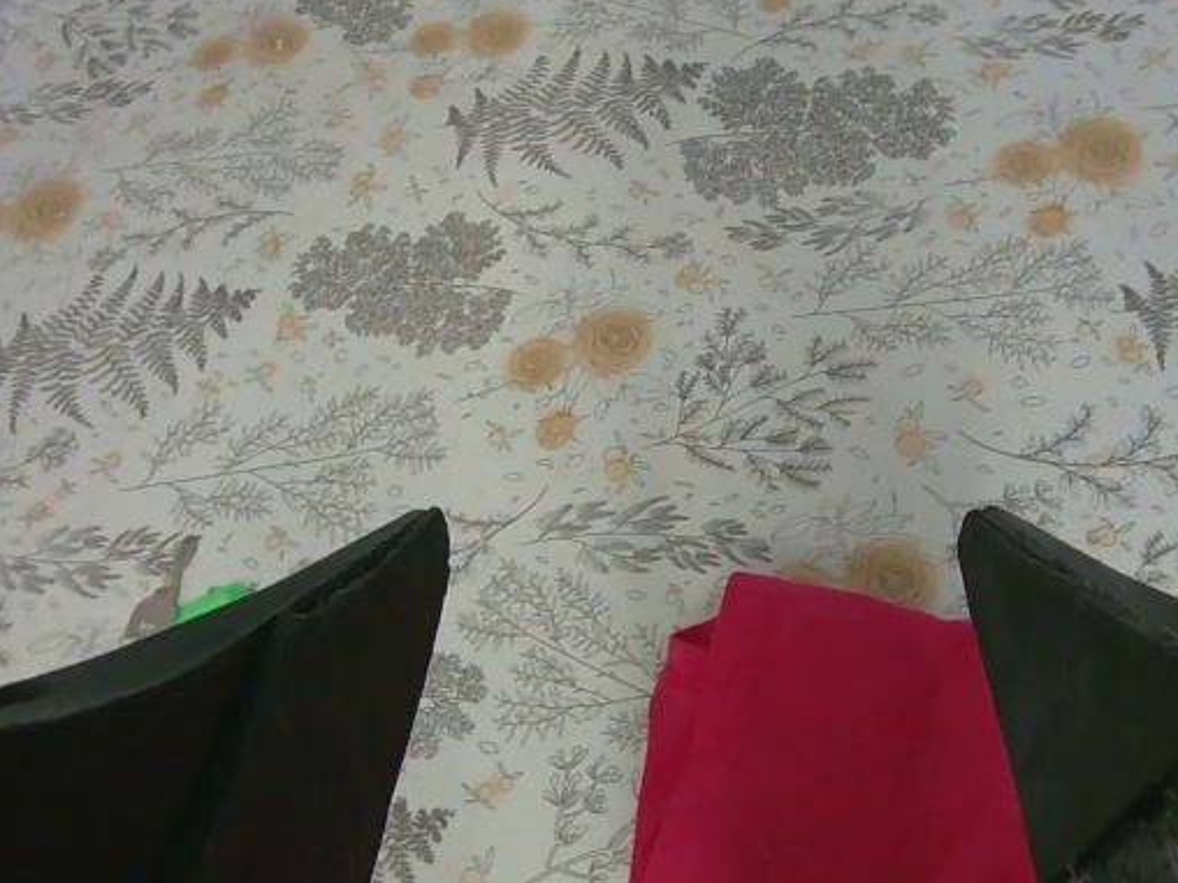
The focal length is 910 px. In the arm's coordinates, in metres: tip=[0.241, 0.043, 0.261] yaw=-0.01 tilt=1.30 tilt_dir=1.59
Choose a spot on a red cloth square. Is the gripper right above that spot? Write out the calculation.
Red cloth square: at (829, 793)
Where the gripper would land: (775, 698)
Error right in the picture ≈ 0.019 m
Error up in the picture ≈ -0.036 m
Picture right, in the arm's axes = (cos(yaw), sin(yaw)) = (cos(-0.01), sin(-0.01)) = (1.000, -0.010)
Picture up, in the arm's axes = (-sin(yaw), cos(yaw)) = (0.010, 1.000)
Move = error right × picture right + error up × picture up = 0.019 × (1.000, -0.010) + (-0.036) × (0.010, 1.000) = (0.019, -0.036) m
New position = tip + move = (0.241, 0.043) + (0.019, -0.036) = (0.260, 0.007) m
Length of the move = √(0.019² + (-0.036)²) = 0.041 m
Lined up (within 0.02 m)? 0.041 ≥ 0.02, so no
